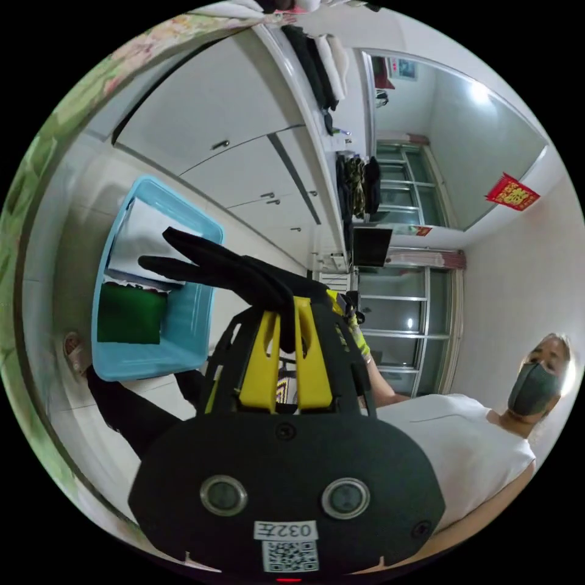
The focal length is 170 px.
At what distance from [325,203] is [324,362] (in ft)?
2.532

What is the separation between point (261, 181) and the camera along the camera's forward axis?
0.567 meters

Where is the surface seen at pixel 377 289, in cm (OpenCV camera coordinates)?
(123.7, -13.7, 235.7)

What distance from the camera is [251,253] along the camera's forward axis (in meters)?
1.136

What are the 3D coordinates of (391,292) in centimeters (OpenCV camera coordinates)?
(144.1, -9.2, 229.0)

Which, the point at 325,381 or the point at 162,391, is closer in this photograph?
the point at 325,381

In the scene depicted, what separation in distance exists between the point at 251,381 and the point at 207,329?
466mm

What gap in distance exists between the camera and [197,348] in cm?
46.5

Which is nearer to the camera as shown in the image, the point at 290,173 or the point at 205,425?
the point at 205,425

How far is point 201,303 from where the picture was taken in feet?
1.590

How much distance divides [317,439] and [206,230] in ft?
1.944

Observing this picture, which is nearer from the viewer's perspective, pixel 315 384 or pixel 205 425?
pixel 205 425

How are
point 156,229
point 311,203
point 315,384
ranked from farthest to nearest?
point 311,203 → point 156,229 → point 315,384

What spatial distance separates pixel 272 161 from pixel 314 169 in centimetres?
14.5

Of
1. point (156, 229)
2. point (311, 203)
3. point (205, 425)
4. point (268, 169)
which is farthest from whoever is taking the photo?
point (311, 203)

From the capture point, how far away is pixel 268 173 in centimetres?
52.1

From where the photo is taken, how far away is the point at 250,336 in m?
0.088

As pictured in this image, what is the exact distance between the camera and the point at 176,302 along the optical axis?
50.6 cm

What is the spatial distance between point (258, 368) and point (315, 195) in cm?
73.4

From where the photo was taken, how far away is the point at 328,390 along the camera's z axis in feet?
0.215

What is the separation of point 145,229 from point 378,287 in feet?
8.555

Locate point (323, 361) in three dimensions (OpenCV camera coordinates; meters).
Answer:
(0.014, 0.029, 0.077)

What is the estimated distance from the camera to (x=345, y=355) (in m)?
0.079
